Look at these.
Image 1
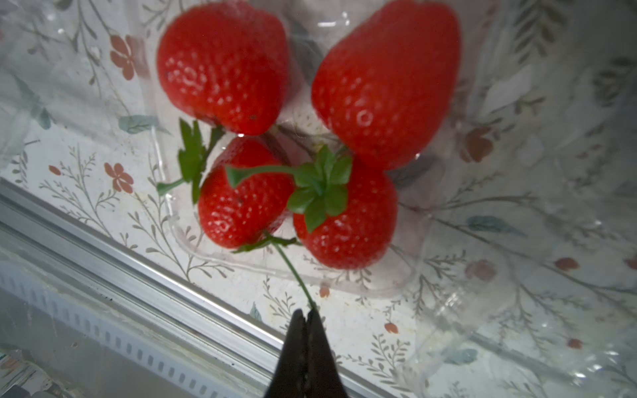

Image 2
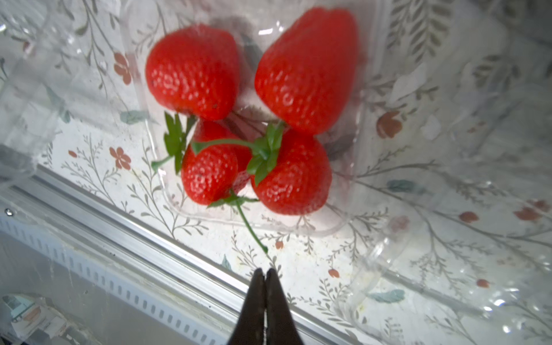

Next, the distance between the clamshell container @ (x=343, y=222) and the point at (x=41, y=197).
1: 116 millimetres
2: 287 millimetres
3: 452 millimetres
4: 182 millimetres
2

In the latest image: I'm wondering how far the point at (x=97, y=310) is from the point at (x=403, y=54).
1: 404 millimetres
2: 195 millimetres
1

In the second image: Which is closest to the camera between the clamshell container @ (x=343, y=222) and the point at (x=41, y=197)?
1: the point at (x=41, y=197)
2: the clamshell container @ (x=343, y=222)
2

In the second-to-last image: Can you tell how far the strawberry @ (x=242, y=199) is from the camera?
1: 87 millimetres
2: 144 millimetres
1

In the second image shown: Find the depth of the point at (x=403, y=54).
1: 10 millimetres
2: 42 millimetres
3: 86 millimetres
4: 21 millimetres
3

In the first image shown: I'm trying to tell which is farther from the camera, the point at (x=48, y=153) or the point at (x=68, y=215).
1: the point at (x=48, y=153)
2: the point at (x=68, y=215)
2

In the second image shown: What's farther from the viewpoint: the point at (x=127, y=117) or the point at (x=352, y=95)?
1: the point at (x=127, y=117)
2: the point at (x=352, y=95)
1

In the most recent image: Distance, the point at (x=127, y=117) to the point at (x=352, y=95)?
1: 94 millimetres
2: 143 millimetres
2

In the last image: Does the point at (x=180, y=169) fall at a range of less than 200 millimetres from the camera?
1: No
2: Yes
2

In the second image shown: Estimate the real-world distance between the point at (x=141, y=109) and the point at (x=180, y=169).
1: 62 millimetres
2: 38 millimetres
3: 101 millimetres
1

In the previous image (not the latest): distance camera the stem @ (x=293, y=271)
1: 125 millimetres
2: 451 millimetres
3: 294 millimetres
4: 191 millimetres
1

